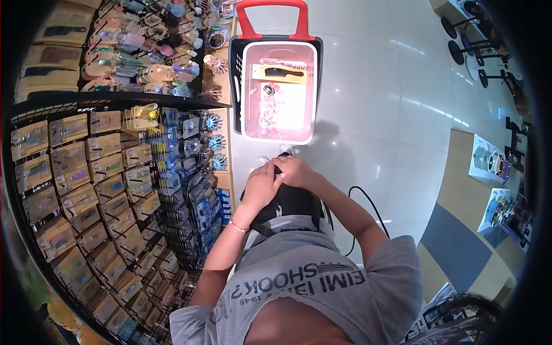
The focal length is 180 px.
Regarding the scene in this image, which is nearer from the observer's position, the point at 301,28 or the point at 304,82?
the point at 301,28

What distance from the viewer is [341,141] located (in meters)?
1.17

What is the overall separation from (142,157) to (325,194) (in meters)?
0.71

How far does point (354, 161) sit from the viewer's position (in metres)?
1.18

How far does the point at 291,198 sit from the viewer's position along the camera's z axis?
563 mm

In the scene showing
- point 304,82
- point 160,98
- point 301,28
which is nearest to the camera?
point 301,28

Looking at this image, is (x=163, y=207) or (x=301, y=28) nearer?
(x=301, y=28)

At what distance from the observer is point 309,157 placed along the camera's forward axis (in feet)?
4.29

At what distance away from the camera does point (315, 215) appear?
458 mm

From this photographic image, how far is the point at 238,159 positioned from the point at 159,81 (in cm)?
90.7

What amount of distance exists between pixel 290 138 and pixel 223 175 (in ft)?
2.25

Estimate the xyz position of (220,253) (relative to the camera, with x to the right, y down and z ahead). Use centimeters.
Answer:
(-11.4, 19.0, 37.5)

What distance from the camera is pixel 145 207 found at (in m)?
0.64

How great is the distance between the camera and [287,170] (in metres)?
0.44

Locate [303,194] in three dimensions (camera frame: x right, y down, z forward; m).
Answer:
(0.111, 0.068, 0.555)

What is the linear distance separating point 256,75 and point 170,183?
66.3cm

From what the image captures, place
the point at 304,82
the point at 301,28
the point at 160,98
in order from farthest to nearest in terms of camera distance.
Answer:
the point at 304,82 > the point at 160,98 > the point at 301,28

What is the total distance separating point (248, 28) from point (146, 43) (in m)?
0.46

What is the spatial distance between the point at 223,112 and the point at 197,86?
30.3cm

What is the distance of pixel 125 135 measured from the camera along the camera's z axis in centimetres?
54.8

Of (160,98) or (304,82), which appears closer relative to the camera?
(160,98)

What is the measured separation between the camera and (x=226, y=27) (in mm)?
933

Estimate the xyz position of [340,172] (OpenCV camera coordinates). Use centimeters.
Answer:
(53.5, -0.4, 123.4)
